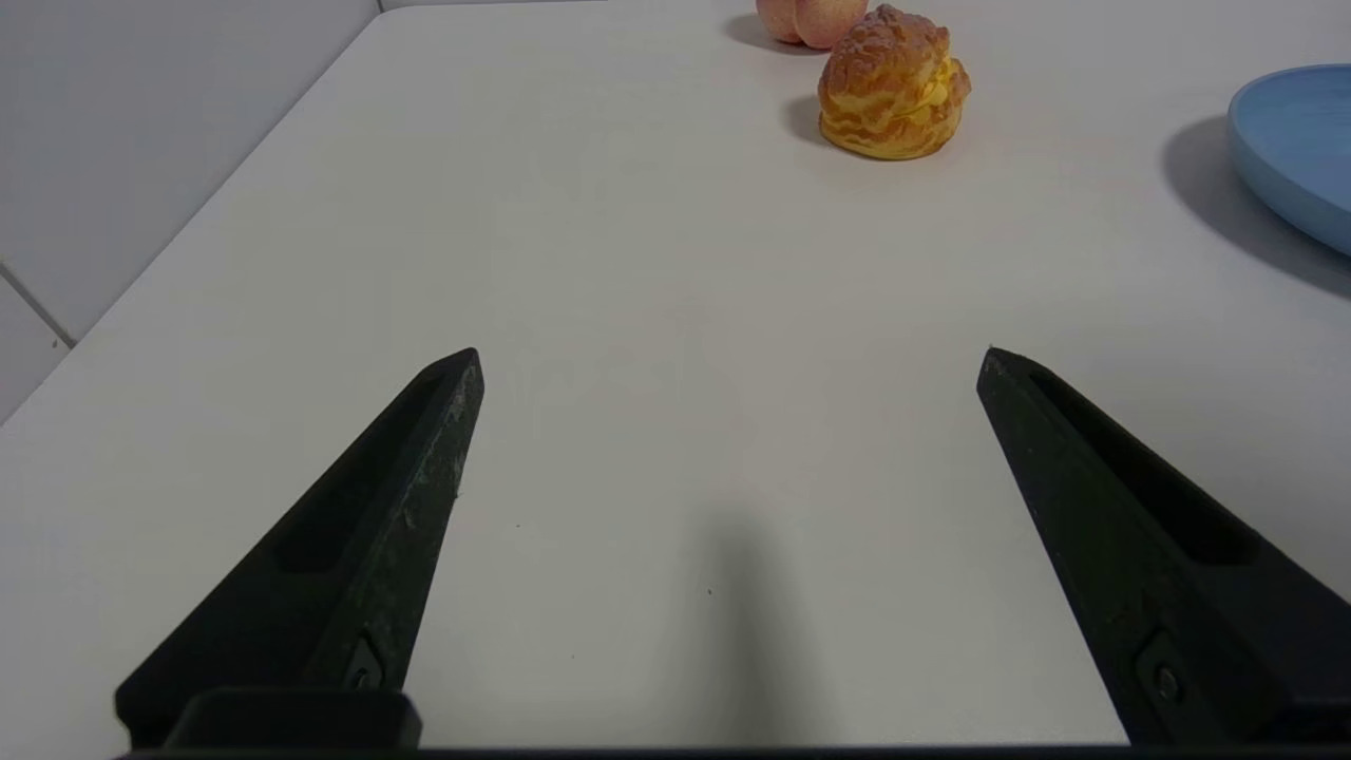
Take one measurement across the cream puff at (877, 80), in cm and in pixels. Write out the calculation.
Actual size ≈ 7.1 cm
Opposite edges: (826, 64), (963, 109)
Size in pixels = √((963 − 826)² + (109 − 64)²) = 144 px
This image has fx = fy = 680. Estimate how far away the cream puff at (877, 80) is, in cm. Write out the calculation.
Depth = focal length × actual size ÷ size in pixels = 680 × 7.1 ÷ 144 = 33.5 cm
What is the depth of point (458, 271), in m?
0.30
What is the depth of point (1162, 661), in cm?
7.8
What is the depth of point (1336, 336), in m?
0.25
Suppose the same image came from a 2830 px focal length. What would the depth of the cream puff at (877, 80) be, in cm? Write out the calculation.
Depth = focal length × actual size ÷ size in pixels = 2830 × 7.1 ÷ 144 = 139.5 cm
